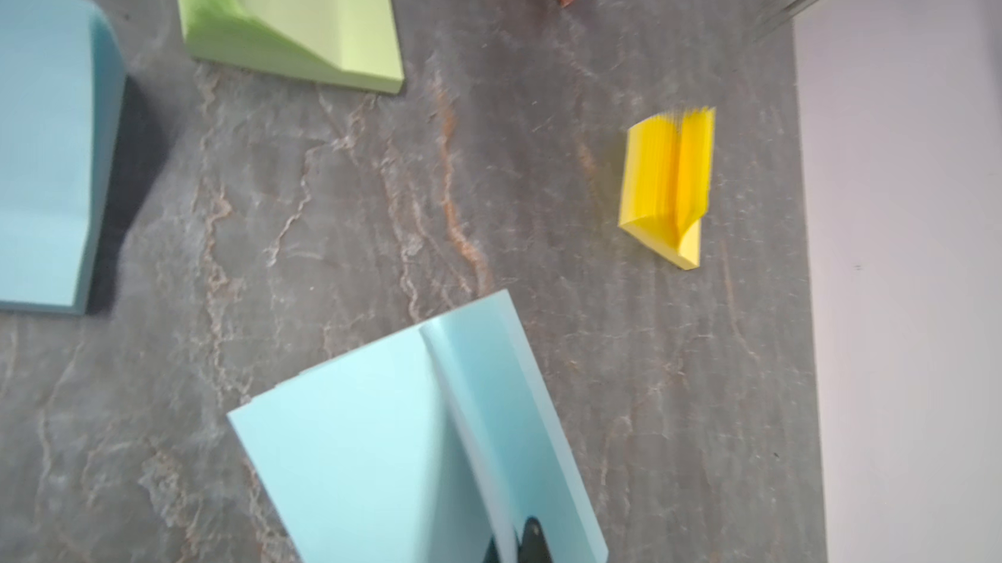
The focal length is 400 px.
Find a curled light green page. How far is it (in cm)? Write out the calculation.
Location: (304, 25)
Endpoints: (183, 32), (396, 32)
Apparent span = 396 - 183 = 213 px
Real span ≈ 8.0 cm
Depth = focal length * real span / apparent span = 400 * 8.0 / 213 = 15.0 cm
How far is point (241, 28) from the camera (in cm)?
13.5
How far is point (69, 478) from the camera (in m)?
0.113
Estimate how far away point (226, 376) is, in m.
0.137
